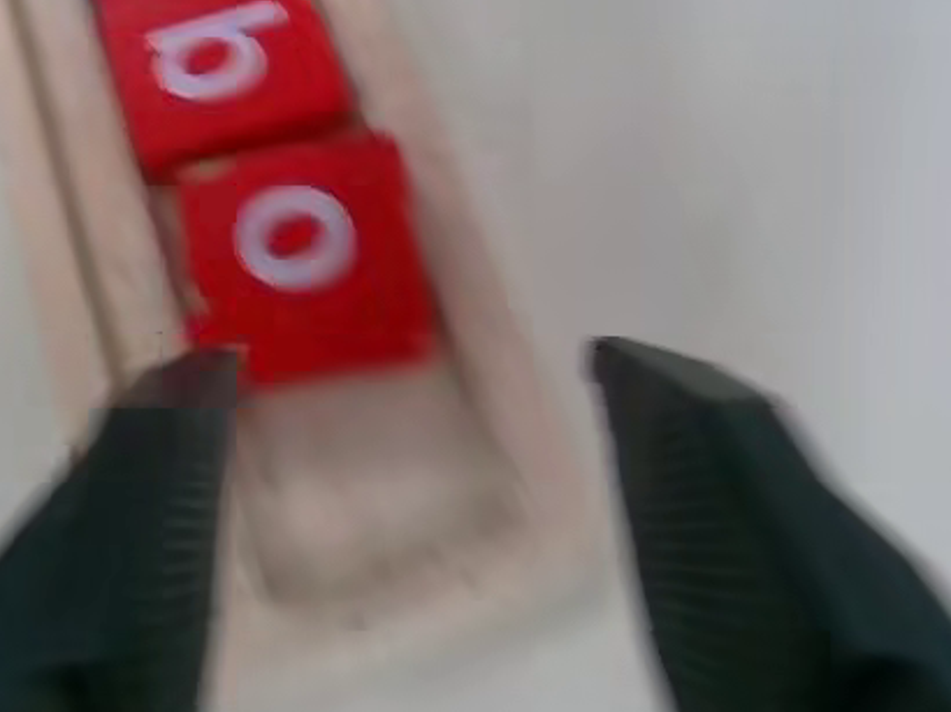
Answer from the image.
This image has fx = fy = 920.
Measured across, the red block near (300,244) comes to 0.032 m.
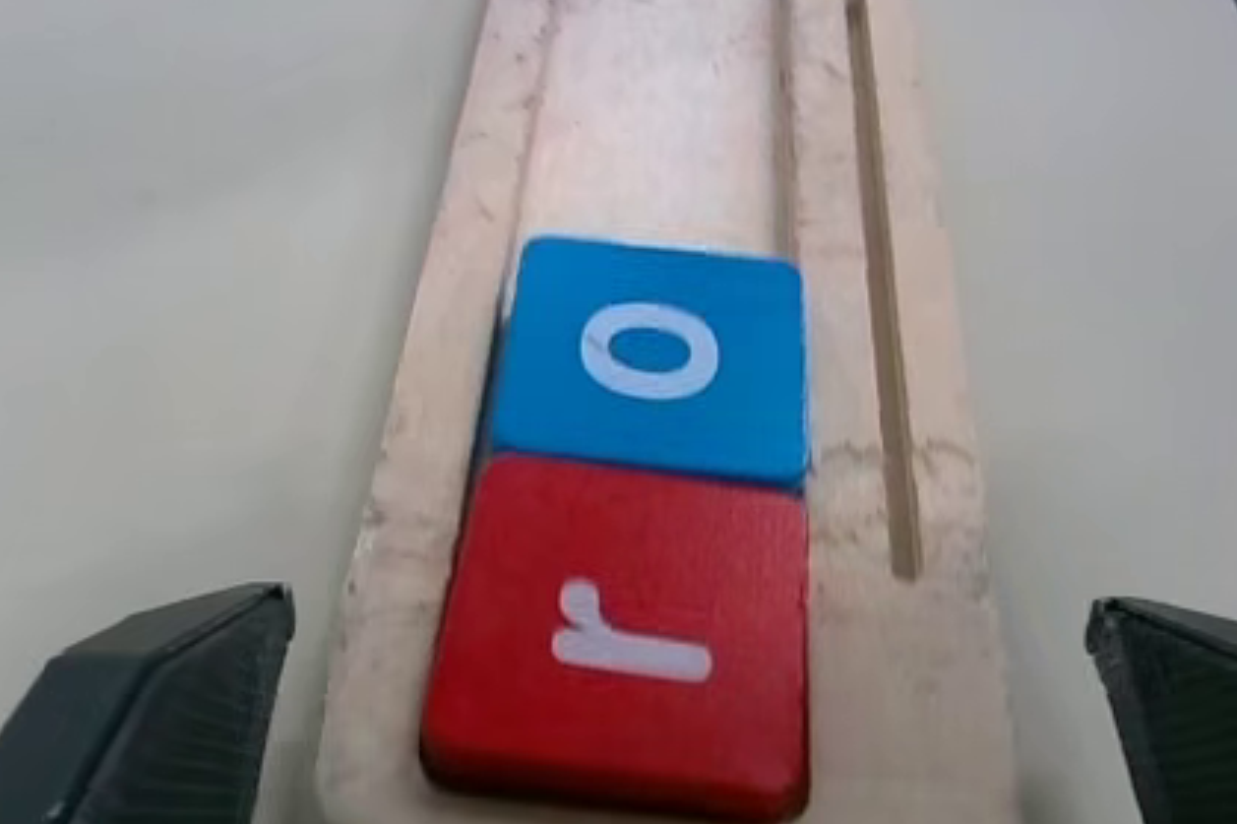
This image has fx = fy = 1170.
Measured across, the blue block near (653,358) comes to 0.028 m.
